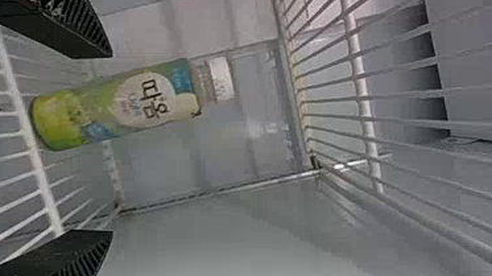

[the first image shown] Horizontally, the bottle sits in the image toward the left.
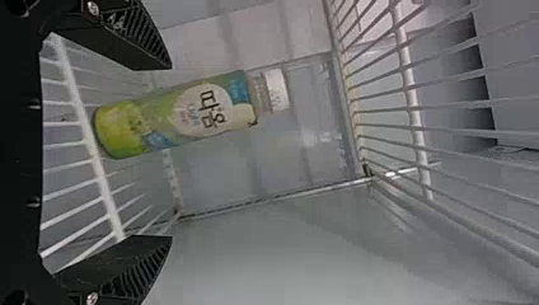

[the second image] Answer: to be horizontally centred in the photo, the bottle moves right.
